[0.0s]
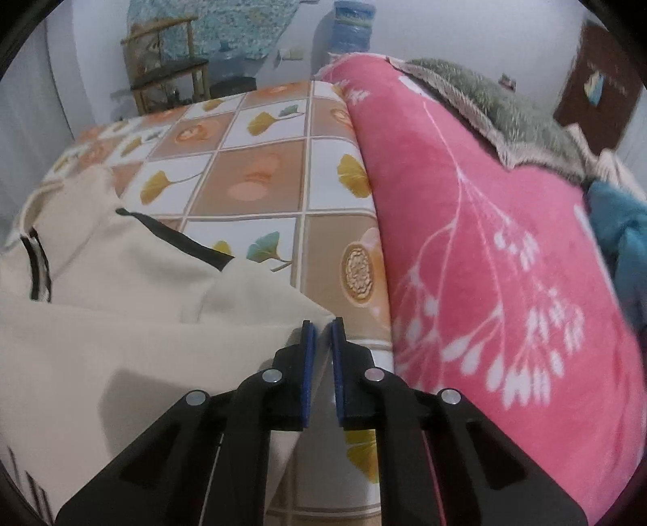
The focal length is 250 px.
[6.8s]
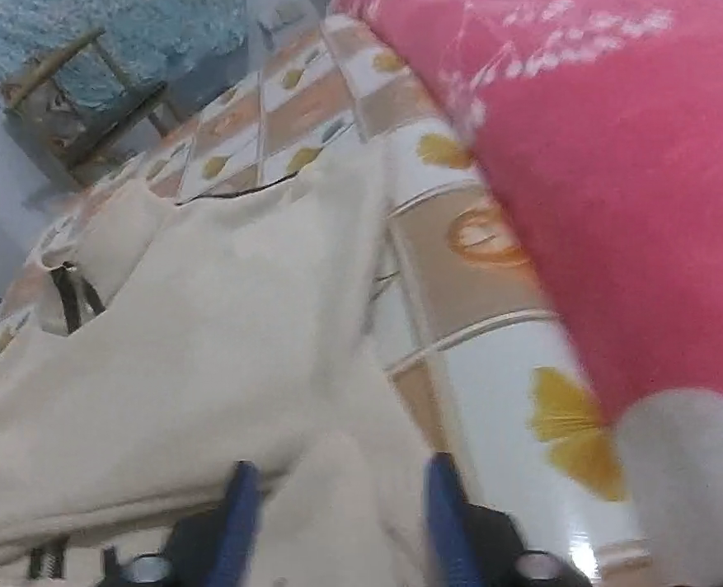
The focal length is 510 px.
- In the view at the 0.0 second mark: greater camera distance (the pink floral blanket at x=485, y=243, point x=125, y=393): pink floral blanket at x=485, y=243
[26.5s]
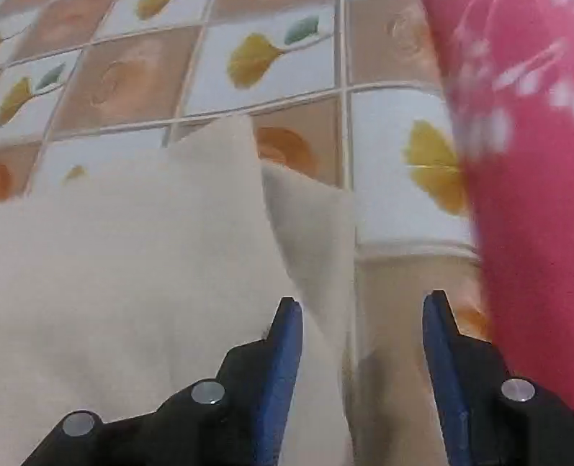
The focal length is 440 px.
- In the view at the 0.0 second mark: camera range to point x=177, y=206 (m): 0.194
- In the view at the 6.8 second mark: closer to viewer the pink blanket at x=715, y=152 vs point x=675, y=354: point x=675, y=354
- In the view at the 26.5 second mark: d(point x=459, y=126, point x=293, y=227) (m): 0.100
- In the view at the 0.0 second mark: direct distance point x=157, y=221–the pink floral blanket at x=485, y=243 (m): 0.239
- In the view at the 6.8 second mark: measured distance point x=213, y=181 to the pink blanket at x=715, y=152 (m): 0.412
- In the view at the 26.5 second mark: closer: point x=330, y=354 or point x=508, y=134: point x=330, y=354
